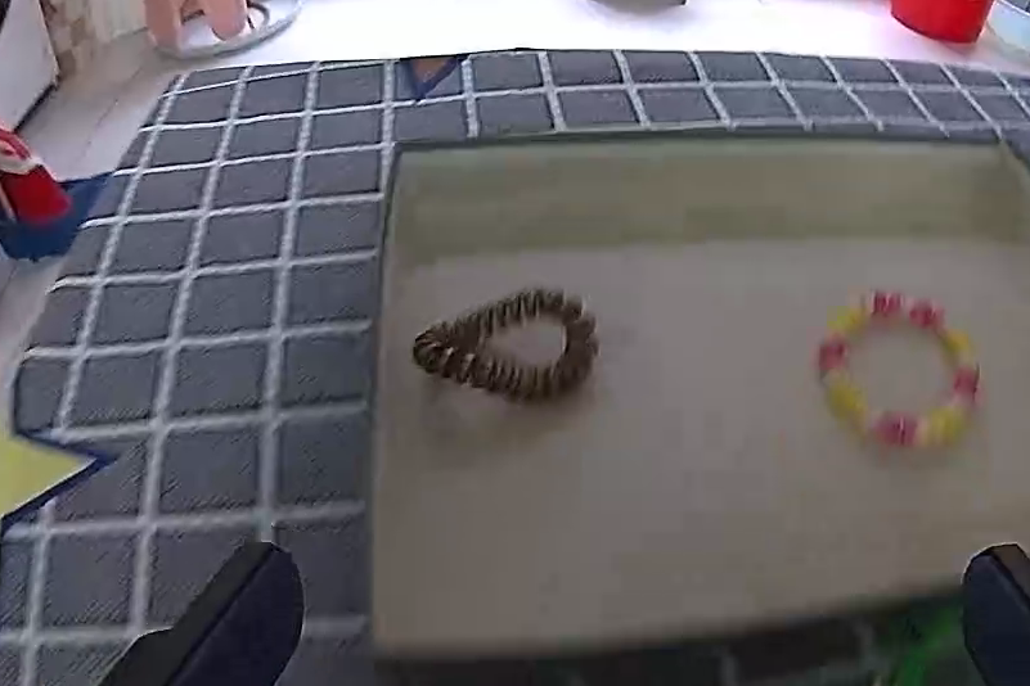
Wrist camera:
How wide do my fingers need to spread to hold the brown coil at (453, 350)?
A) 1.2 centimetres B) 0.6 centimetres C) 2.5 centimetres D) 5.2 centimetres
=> D) 5.2 centimetres
